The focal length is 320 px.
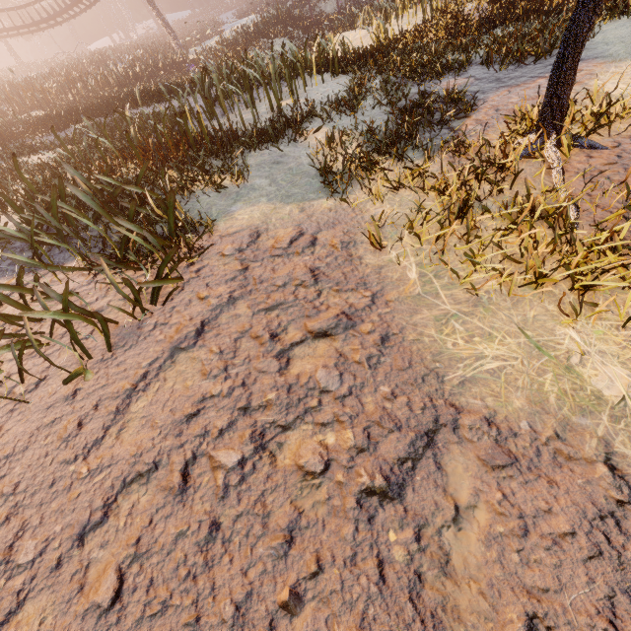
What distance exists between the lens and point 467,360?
2387 millimetres

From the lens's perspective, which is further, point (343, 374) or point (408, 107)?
point (408, 107)

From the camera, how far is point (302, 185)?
4879mm

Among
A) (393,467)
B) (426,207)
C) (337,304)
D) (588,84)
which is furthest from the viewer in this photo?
(588,84)

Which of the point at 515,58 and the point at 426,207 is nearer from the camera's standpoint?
the point at 426,207

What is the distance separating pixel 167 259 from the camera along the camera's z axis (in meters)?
3.10

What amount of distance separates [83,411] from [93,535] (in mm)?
966

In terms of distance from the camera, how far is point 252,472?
6.29ft

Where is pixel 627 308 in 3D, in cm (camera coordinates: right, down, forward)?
(246, -6, 249)

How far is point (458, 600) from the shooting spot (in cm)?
142

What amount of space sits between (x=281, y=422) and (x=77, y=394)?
172 cm

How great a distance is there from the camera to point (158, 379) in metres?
2.53

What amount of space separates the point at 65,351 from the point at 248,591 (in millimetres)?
2661

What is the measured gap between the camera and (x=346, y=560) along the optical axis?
5.13 ft

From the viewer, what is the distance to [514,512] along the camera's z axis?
65.4 inches

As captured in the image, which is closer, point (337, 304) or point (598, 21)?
point (337, 304)

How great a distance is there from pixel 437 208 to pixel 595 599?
361 centimetres

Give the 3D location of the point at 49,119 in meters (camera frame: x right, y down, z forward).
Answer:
(-11.71, -8.62, 13.90)

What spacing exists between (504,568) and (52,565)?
2.30 metres

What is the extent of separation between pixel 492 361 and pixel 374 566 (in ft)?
5.20

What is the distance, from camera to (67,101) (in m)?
18.9

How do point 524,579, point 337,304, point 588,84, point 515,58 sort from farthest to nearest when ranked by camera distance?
point 515,58 > point 588,84 > point 337,304 > point 524,579

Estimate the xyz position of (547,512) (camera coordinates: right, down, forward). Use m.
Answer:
(1.21, 1.03, 1.65)
